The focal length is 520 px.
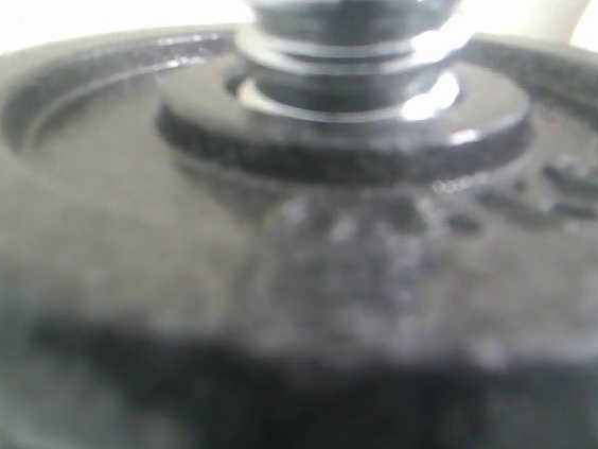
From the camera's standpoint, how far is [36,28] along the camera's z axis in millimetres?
167

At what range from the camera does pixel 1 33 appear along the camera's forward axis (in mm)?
166

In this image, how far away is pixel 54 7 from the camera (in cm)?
16.5

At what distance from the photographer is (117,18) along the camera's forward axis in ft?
0.552

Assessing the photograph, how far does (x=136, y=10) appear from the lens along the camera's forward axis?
0.168 m

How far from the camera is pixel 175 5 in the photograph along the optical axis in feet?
0.557
